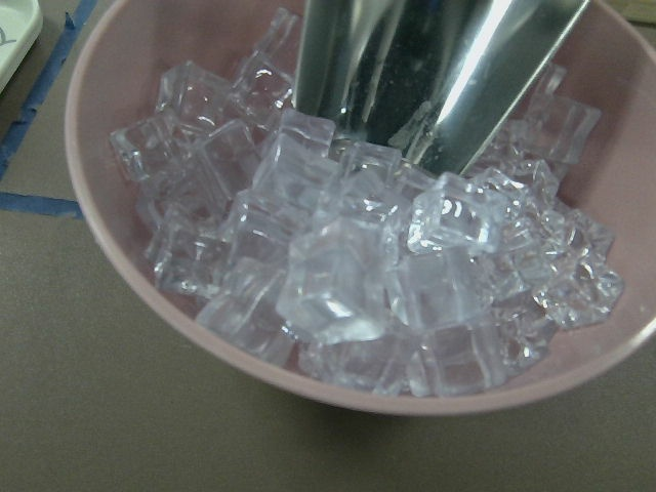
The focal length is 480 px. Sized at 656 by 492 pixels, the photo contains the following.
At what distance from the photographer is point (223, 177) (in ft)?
0.60

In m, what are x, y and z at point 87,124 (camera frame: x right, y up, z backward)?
(-0.074, 0.038, -0.145)

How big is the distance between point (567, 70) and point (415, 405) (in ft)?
0.56

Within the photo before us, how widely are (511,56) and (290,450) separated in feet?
0.55

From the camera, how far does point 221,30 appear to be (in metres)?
0.21

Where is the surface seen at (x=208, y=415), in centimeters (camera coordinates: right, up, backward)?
(-4.9, -6.8, -19.4)

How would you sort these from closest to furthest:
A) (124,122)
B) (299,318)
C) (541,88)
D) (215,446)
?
(299,318)
(124,122)
(215,446)
(541,88)

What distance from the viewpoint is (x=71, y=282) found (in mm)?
216

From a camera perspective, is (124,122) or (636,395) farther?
(636,395)

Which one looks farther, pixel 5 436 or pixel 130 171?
pixel 5 436

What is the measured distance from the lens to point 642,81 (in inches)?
6.97

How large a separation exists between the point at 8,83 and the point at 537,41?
274 mm

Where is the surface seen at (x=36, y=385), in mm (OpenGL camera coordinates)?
(-119, -56, -194)

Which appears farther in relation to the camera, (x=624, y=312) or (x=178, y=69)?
(x=178, y=69)

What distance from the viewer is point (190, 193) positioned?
0.568 ft

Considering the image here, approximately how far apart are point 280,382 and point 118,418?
11.8 cm

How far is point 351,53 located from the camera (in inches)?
6.99

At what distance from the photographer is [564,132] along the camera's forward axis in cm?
20.4

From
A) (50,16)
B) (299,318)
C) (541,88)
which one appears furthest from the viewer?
(50,16)

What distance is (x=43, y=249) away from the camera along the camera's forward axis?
0.729 feet

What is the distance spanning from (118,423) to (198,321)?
4.15 inches

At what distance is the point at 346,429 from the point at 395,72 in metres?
0.14

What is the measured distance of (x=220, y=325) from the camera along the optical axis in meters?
0.13
